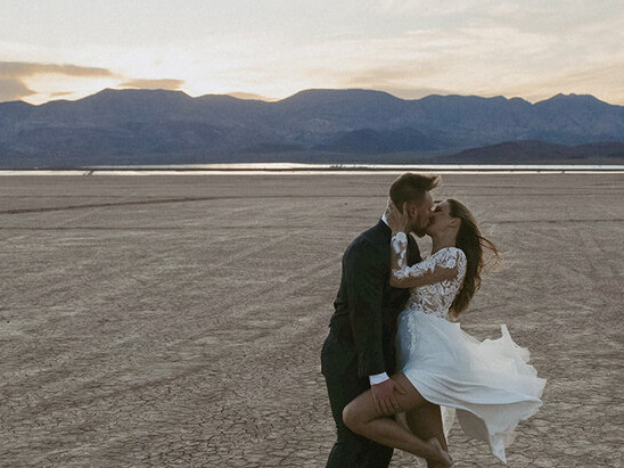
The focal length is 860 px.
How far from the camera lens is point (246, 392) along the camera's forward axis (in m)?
7.23

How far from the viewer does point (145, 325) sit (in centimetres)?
1010

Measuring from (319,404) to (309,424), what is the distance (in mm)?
489

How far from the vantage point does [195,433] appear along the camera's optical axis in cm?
620

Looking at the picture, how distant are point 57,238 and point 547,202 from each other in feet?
67.5

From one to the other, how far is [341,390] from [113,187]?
2097 inches

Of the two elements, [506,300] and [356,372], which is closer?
[356,372]

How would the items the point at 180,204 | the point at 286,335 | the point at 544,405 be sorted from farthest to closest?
the point at 180,204
the point at 286,335
the point at 544,405

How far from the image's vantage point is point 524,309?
35.0ft

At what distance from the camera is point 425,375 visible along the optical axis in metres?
3.98

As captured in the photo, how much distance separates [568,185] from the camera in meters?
54.3

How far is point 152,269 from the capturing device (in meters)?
14.9

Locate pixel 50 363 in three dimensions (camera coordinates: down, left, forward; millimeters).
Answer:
(1239, 2474, 8410)

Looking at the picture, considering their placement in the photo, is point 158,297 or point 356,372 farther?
point 158,297

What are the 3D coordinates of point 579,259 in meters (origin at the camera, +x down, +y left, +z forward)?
(0.46, -4.82, 15.22)

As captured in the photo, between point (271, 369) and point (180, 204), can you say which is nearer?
point (271, 369)

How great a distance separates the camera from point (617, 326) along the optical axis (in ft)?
31.2

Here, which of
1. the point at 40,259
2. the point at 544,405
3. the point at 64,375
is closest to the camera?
the point at 544,405

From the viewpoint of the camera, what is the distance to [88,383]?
7.69 meters

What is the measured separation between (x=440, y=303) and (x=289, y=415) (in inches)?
112

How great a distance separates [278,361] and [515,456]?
3097mm

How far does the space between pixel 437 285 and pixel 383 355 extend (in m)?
0.43

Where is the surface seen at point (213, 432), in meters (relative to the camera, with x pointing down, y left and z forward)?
(1.42, 0.70, 6.22)
